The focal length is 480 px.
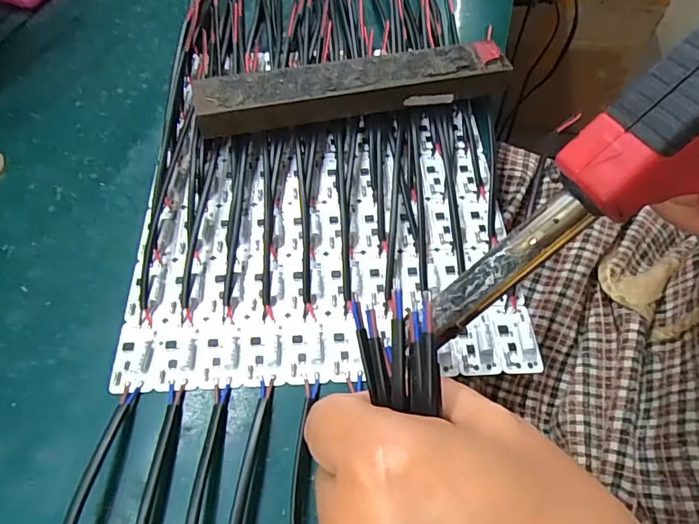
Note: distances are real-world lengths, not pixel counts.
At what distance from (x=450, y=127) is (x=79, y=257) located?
0.23m

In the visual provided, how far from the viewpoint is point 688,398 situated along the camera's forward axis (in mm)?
247

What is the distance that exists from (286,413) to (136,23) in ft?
1.07

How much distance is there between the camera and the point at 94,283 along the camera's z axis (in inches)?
9.69

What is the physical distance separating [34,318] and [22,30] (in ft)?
0.85

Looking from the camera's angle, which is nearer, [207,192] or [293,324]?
[293,324]

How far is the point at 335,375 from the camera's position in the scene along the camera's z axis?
0.22 metres

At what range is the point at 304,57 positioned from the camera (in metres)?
0.34

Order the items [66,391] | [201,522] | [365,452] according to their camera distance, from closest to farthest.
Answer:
[365,452], [201,522], [66,391]

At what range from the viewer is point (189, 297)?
23.4 cm

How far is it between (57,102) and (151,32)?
0.298 ft

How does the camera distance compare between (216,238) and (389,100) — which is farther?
(389,100)

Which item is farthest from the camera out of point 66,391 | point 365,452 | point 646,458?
point 646,458

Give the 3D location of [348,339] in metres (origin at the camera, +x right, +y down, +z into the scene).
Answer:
(-0.001, 0.037, 0.229)

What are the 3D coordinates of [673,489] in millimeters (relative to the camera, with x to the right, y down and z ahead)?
(159, 112, 235)

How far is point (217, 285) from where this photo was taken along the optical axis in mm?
243

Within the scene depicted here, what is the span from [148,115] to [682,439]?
35.6 cm

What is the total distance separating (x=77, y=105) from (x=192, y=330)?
19.3 cm

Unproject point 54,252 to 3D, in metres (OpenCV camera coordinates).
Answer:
(-0.157, -0.005, 0.255)

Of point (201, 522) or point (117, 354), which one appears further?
point (117, 354)

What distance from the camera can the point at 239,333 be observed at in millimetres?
230

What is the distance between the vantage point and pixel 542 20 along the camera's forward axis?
593 mm

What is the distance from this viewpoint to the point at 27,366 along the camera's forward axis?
0.725 ft
